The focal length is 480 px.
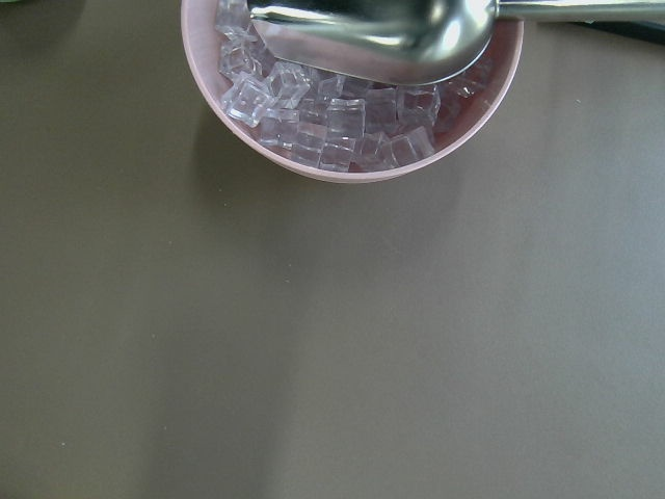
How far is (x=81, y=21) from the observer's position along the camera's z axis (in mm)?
377

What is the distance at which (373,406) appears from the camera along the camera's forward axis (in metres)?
0.344

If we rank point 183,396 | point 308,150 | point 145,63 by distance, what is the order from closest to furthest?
point 308,150, point 183,396, point 145,63

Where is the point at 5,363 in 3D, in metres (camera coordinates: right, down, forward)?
(-0.235, 0.082, 0.342)

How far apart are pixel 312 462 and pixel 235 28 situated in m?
0.299

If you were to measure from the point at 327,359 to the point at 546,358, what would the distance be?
0.160 m

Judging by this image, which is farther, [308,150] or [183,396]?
[183,396]

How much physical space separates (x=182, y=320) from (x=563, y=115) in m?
0.331

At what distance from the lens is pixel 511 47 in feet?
0.933

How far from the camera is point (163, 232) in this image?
14.06 inches

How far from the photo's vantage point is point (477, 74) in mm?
309

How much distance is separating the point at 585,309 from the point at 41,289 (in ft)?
1.314

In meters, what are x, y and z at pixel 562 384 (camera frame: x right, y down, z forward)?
(0.166, 0.099, 0.349)

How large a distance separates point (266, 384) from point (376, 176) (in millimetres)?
173

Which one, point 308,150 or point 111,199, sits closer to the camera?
point 308,150

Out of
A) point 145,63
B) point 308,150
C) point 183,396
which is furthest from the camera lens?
point 145,63

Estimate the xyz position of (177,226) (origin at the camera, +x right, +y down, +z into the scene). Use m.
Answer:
(-0.117, -0.016, 0.358)

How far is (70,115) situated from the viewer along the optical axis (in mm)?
367

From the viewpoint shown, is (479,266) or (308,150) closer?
(308,150)

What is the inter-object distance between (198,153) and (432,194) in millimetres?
181

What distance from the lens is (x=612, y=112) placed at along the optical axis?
1.239 feet

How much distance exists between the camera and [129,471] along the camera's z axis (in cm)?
33.5

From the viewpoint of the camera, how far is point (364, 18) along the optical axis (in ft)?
0.922
